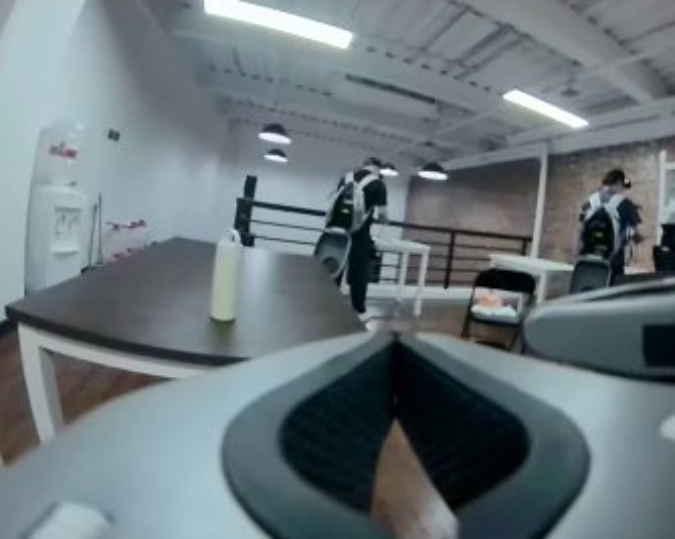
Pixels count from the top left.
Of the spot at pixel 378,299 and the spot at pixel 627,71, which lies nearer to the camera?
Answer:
spot at pixel 627,71
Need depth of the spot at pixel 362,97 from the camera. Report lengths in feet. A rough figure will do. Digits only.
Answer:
11
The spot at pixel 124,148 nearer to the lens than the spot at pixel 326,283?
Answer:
No
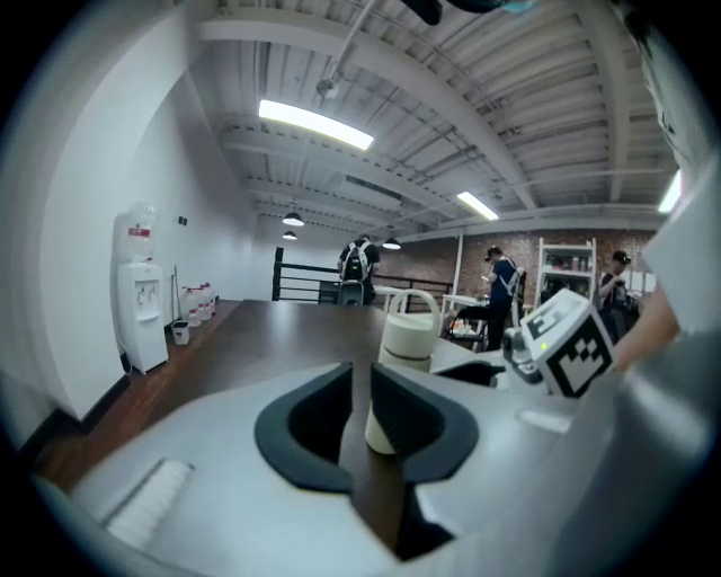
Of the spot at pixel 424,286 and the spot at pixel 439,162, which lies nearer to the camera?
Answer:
spot at pixel 439,162
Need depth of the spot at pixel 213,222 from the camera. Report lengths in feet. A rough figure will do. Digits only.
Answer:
7
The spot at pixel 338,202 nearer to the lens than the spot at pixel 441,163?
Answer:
No
